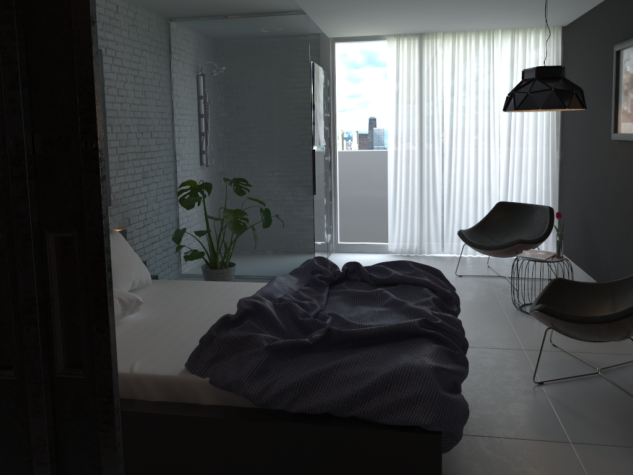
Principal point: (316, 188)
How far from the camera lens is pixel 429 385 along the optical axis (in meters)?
2.08

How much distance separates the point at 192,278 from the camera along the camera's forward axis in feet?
18.0

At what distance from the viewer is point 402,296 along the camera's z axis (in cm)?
295

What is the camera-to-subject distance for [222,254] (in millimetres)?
5483

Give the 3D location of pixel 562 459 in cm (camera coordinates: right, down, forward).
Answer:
(108, 118, 239)

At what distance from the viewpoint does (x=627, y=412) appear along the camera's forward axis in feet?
9.09

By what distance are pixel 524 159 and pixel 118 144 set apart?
4184 millimetres

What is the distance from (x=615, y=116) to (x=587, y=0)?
1046 mm

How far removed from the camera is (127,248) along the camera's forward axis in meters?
3.54

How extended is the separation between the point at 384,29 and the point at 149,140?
8.70 feet

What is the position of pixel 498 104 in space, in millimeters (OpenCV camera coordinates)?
(1980, -919, 5939)

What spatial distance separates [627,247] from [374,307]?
235cm

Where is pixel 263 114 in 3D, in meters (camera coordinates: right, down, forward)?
(-0.51, -0.72, 5.25)

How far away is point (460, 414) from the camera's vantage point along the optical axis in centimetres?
209

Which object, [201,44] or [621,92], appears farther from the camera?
[201,44]

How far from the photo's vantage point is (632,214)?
3.96 meters

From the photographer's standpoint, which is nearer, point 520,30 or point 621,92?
point 621,92

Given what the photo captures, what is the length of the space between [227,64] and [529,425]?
399 cm

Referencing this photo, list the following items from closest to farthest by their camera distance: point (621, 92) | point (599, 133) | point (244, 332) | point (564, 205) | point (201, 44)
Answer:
point (244, 332)
point (621, 92)
point (599, 133)
point (201, 44)
point (564, 205)

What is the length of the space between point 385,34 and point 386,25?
539 millimetres

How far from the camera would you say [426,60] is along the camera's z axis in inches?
237

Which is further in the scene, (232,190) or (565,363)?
(232,190)

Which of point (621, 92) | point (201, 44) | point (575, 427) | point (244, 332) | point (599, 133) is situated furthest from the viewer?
point (201, 44)
